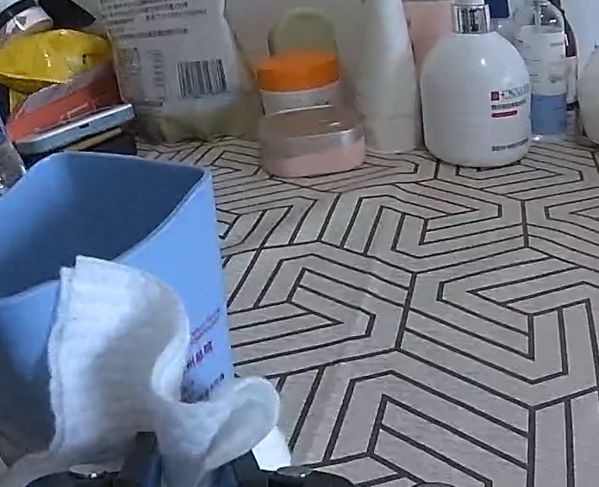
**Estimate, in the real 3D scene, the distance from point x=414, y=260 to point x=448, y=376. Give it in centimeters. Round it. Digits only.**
8

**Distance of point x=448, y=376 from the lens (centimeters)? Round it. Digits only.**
22

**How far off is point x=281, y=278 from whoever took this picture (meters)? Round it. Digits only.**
0.28

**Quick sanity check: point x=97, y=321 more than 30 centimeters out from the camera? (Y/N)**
N.

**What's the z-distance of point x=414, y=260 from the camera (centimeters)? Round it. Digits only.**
28

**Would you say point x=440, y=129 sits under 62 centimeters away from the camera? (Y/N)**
Y.

